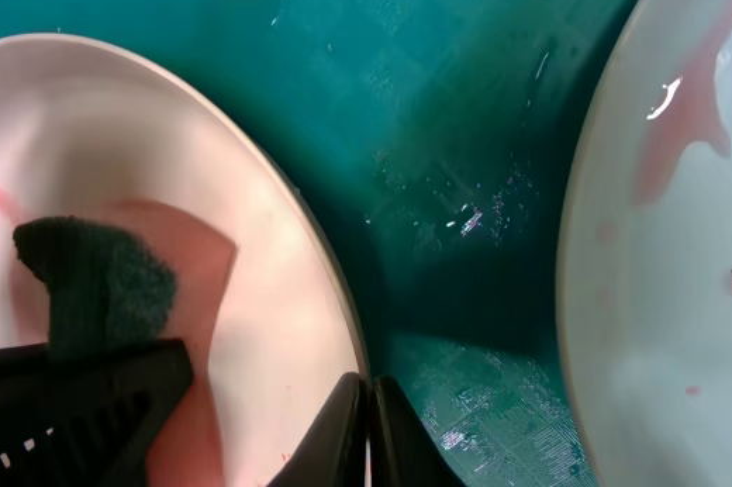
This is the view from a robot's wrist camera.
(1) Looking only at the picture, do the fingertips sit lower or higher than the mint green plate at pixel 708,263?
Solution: Lower
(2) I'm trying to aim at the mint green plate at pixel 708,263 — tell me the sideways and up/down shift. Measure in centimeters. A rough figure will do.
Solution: Right 6 centimetres, then up 3 centimetres
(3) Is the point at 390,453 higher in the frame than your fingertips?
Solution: No
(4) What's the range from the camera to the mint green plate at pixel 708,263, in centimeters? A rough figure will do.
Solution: ~9 centimetres
